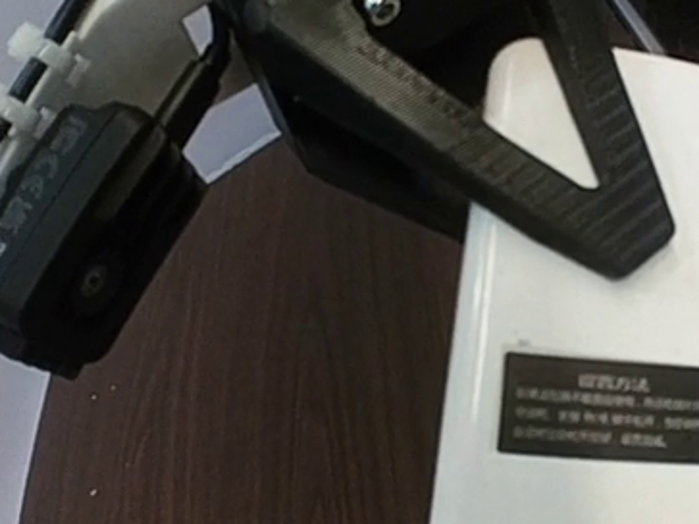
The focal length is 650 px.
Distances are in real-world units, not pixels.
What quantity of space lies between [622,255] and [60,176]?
0.332ft

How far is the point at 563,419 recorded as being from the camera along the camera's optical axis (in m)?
0.098

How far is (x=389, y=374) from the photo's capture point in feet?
1.242

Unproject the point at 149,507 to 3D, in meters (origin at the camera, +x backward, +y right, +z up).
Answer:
(-0.460, -0.158, -0.183)

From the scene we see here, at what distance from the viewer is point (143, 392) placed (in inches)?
21.60

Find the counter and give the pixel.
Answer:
[220,436]

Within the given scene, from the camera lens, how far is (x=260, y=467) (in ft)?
1.335

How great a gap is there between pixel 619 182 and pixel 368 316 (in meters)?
0.322

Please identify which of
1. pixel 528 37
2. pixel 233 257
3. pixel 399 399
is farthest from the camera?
pixel 233 257

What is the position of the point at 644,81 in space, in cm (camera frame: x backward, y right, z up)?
(-11.3, 5.6, 3.6)

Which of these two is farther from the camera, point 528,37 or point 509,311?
point 528,37

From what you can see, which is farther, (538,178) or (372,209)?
(372,209)

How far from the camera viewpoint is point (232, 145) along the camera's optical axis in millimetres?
694

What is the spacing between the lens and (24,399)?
2.281 ft

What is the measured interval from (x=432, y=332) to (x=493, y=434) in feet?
0.917

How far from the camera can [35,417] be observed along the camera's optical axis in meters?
0.697

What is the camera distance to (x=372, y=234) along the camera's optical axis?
463mm

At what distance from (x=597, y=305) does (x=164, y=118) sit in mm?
93
